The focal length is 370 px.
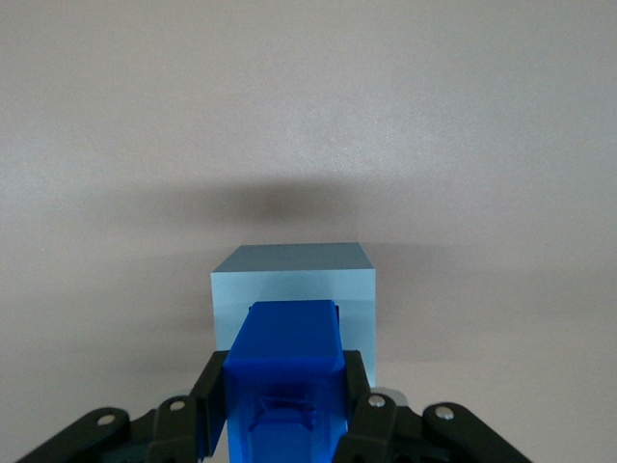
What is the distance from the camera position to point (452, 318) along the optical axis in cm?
28.1

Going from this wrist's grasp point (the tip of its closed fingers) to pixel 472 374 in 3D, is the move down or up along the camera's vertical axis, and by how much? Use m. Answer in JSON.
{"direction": "down", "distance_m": 0.058}

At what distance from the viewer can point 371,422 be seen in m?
0.095

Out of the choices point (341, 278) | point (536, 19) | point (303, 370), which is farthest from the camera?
point (536, 19)

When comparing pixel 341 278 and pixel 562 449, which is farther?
pixel 562 449

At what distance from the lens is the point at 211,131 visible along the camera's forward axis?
0.264m

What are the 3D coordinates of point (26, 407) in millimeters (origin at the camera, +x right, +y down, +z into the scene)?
(-230, 141, 296)

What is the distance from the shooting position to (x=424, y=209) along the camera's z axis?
27.0 cm

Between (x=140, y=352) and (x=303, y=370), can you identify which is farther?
(x=140, y=352)

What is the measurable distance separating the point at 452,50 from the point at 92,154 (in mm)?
266

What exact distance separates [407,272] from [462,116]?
0.118 m

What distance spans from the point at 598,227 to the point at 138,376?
367 millimetres

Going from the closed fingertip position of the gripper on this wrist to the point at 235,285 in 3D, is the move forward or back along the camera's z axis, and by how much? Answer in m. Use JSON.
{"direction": "forward", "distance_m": 0.043}

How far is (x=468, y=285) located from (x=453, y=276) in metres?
0.013

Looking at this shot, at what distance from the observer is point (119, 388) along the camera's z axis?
0.293 meters

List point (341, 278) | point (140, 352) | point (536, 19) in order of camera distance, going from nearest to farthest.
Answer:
point (341, 278)
point (536, 19)
point (140, 352)

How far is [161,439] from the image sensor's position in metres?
0.088

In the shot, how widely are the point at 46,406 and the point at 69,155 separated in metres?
0.201

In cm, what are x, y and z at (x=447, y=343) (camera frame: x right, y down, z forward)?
(10.3, 8.6, 28.4)

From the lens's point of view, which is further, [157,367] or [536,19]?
[157,367]

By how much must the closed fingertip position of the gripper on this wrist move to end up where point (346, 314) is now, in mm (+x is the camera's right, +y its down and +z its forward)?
(28, -9, 45)

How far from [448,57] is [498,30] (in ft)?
0.124

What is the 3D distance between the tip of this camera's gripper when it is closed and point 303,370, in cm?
2.7

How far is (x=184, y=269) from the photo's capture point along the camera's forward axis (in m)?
0.279

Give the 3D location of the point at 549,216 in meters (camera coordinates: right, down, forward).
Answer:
(0.173, -0.011, 0.269)

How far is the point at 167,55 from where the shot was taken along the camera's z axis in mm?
257

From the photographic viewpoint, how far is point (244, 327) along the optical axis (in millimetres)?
161
